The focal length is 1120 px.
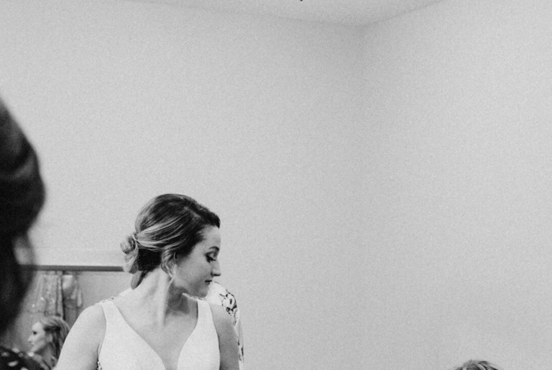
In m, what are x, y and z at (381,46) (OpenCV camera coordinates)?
(0.47, -0.61, 4.95)

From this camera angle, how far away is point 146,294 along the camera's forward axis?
2.79 meters

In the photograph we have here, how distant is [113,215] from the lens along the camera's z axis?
14.8ft

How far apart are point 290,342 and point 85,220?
1064 mm

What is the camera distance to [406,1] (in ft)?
15.0

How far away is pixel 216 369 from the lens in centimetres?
276

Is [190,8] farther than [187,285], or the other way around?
[190,8]

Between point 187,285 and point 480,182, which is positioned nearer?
point 187,285

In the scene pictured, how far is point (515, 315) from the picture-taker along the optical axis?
400 cm

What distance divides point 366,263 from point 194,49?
1214mm

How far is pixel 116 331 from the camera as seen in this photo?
107 inches

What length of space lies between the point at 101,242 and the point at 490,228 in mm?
1538

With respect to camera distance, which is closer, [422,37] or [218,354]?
[218,354]

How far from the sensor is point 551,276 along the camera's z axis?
3808 millimetres

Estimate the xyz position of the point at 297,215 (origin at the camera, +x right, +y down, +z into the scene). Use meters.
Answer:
(0.10, 0.13, 4.91)

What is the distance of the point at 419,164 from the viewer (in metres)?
4.64

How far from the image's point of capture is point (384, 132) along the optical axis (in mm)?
4910

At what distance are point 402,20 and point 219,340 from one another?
7.85ft

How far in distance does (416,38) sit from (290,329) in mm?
1354

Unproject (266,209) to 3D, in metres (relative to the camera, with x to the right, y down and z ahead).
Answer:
(-0.04, 0.11, 4.84)

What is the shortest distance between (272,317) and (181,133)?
0.88 m
